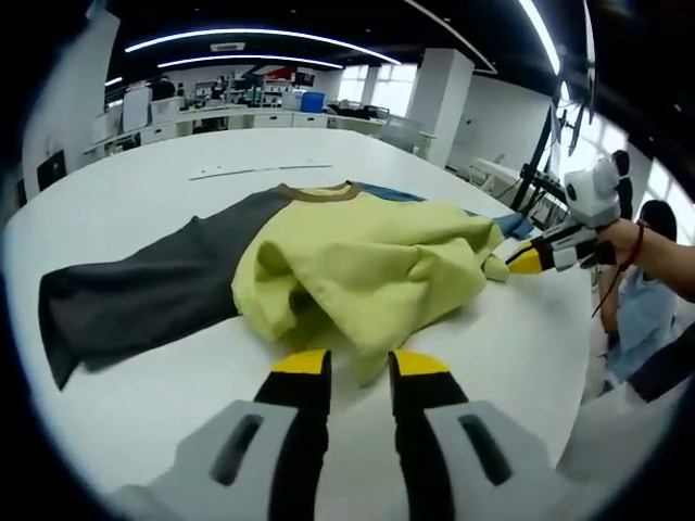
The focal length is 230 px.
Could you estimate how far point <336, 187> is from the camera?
36.6 centimeters

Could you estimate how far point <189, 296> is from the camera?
14.3 centimeters

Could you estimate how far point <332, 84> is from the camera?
533.0 centimeters

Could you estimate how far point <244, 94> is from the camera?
390.0 centimeters

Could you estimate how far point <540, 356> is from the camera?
15.7 centimeters

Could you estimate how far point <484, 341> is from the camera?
16.9 centimeters

